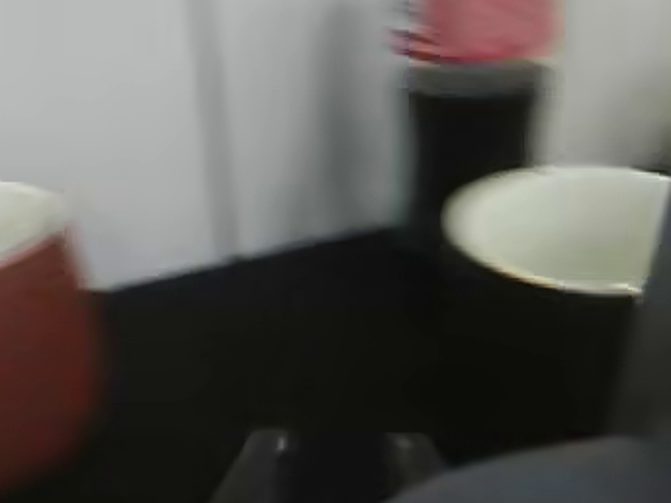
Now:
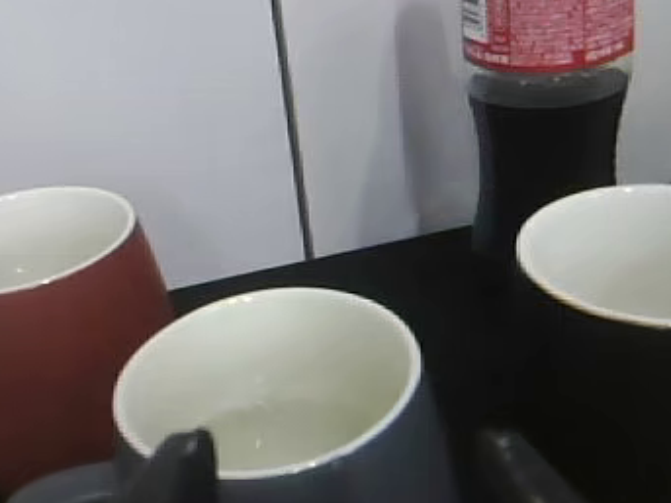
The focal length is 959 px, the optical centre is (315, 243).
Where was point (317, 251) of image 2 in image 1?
[242, 250]
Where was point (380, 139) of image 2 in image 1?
[303, 136]
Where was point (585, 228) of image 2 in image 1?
[525, 215]
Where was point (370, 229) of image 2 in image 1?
[289, 228]
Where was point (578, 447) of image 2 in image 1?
[529, 432]
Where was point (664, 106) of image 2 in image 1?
[575, 107]
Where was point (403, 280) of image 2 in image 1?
[329, 278]
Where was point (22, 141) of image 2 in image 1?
out of view
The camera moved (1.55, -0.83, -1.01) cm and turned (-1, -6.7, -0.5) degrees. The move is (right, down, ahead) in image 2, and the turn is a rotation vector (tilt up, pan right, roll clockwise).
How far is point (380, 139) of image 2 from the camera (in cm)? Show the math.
Same point in image 1: (303, 136)
Lens distortion: small
With the camera's turn undone = (303, 136) rotated by (1, 6.7, 0.5) degrees = (417, 119)
Shift in x = 417 - 380 = 37 px
Pixels from centre = 417 - 315 = 102 px
Depth = (focal length × move right - pixels from centre × move ahead) / shift = (959 × 1.55 - 102 × (-1.01)) / 37 = (1486.45 - (-103.02)) / 37 = 1589.47 / 37 = 43.0 cm
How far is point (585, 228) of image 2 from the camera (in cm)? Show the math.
Same point in image 1: (525, 215)
Lens distortion: small
With the camera's turn undone = (525, 215) rotated by (1, 6.7, 0.5) degrees = (647, 199)
Shift in x = 647 - 585 = 62 px
Pixels from centre = 647 - 315 = 332 px
Depth = (focal length × move right - pixels from centre × move ahead) / shift = (959 × 1.55 - 332 × (-1.01)) / 62 = (1486.45 - (-335.32)) / 62 = 1821.77 / 62 = 29.4 cm
